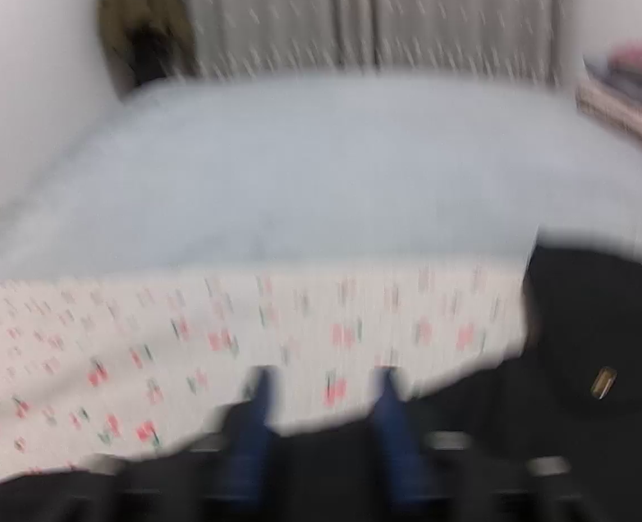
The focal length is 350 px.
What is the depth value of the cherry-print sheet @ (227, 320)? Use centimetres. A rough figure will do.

22 centimetres

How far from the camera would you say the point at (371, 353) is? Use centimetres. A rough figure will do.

20 centimetres

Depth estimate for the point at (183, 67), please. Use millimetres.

1662 millimetres

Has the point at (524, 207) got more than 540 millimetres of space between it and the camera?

no

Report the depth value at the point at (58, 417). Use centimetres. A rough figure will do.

17 centimetres

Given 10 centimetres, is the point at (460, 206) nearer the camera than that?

no

